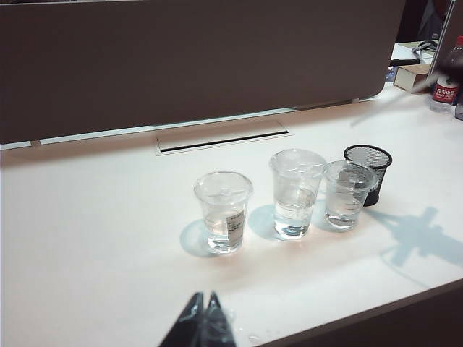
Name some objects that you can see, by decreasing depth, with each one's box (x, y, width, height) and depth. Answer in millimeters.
1. brown cardboard box: [394, 64, 36, 27], 1248 mm
2. plastic bottle: [430, 35, 33, 78], 1061 mm
3. black mesh pen holder: [344, 145, 48, 62], 663 mm
4. clear plastic cup: [324, 160, 54, 71], 569 mm
5. clear plastic cup: [269, 149, 57, 90], 526 mm
6. clear plastic cup: [194, 171, 58, 83], 515 mm

